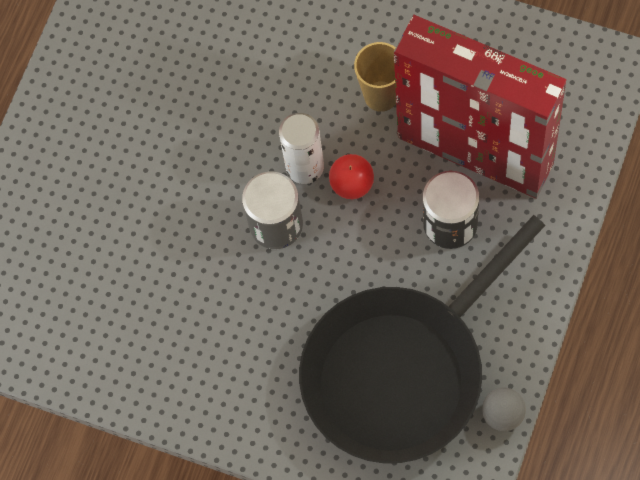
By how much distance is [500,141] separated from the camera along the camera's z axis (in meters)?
2.599

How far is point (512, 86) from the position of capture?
8.111 feet

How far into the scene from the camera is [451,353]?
2654mm

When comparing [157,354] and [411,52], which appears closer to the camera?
[411,52]

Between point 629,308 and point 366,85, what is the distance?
3.286 ft

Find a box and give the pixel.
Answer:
(477, 106)

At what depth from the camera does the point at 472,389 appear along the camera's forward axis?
260.8 centimetres

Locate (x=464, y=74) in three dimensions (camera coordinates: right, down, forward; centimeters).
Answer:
(18.0, -20.6, 248.1)

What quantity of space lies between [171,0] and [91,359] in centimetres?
54.1

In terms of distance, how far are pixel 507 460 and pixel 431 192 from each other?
1.195ft

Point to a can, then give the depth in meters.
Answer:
[450, 209], 2.610 meters

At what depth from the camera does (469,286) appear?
2.636m

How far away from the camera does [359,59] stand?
270.5 cm

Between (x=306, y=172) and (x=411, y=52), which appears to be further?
(x=306, y=172)

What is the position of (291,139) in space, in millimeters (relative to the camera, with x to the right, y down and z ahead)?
(-38, -133, 2629)

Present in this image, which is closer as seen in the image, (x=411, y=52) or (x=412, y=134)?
(x=411, y=52)

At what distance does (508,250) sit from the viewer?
2634 mm

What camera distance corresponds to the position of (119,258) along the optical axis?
272.9cm

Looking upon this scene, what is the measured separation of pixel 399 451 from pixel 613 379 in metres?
0.943
